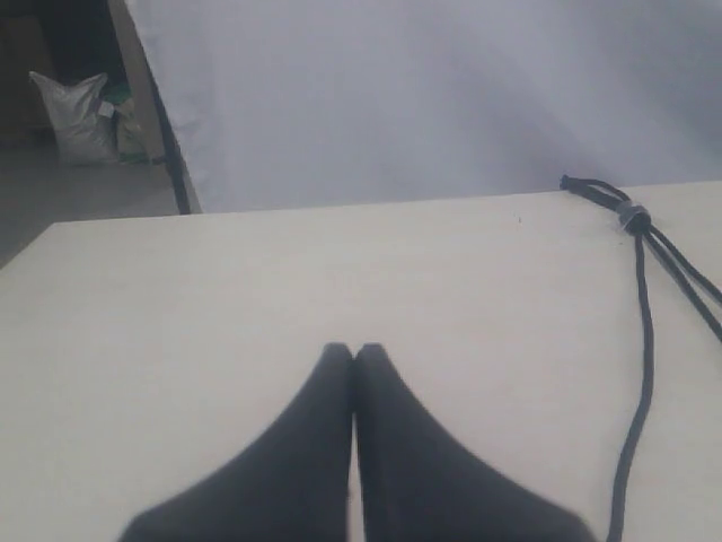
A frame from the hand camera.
Query: Camera distance of the knot at (632, 216)? Measure in m. No need to be exact.
Result: 0.54
Query: How far is the dark post at (170, 148) away from the spot at pixel (685, 383)? Measure in m. No need to be exact.
Result: 0.71
Query: At what distance from the camera does the white sack at (71, 113) appear? Measure in m. No need to be exact.
Result: 2.13
Query: If I'm looking through this camera, how far away is the dark post at (170, 148)? Measure in m. No need to be exact.
Result: 0.83
Query: Depth check: which is nearer the camera, the spot at pixel (607, 23) or the spot at pixel (451, 391)?
Result: spot at pixel (451, 391)
Query: The spot at pixel (73, 497) vs the spot at pixel (553, 85), which is nearer the lens?
Result: spot at pixel (73, 497)
